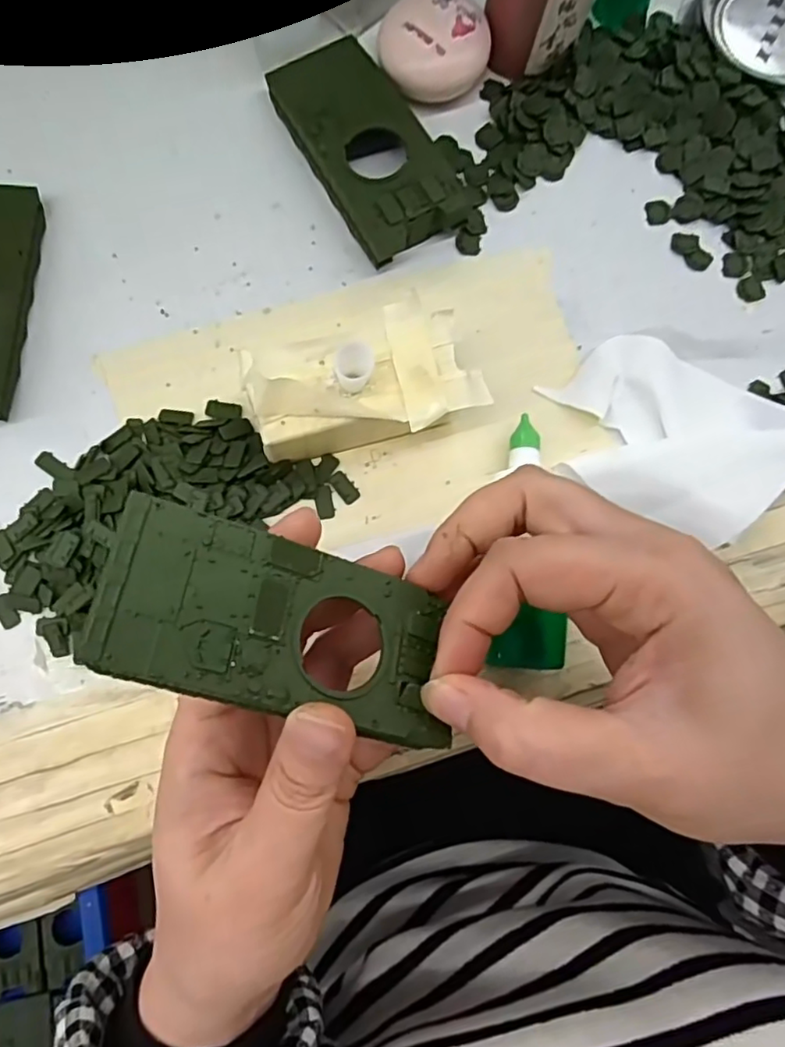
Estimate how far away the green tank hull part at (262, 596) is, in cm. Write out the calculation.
Opposite edges: (80, 627), (452, 737)
Physical span: about 10.5 cm
Span in pixels = sqrt((452 - 80)^2 + (737 - 627)^2) = 388 px
Focal length: about 620 px
Depth = focal length * physical span / span in pixels = 620 * 10.5 / 388 = 16.8 cm
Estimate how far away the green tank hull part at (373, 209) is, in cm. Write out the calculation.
Opposite edges: (304, 55), (427, 240)
Physical span: about 9.8 cm
Span in pixels = sqrt((427 - 304)^2 + (240 - 55)^2) = 222 px
Depth = focal length * physical span / span in pixels = 620 * 9.8 / 222 = 27.4 cm
